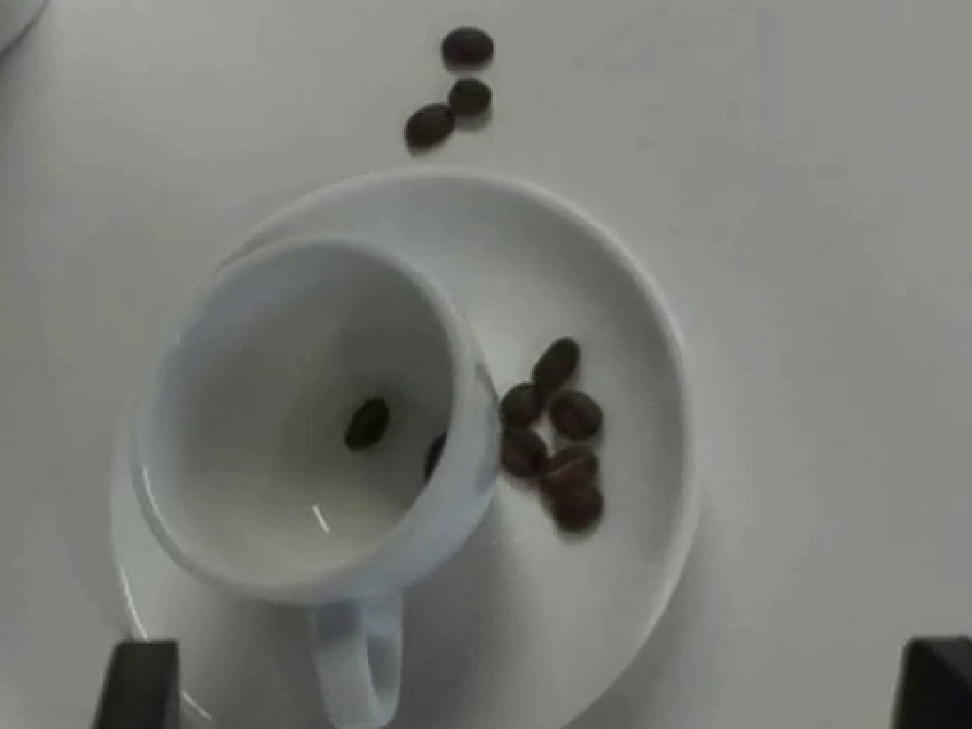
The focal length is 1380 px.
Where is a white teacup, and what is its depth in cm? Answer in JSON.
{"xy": [313, 523], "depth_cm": 27.6}
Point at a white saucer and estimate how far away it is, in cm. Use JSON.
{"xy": [538, 611], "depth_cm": 25.3}
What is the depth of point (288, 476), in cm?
27.9
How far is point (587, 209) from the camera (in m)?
0.274
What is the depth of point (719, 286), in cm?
25.8
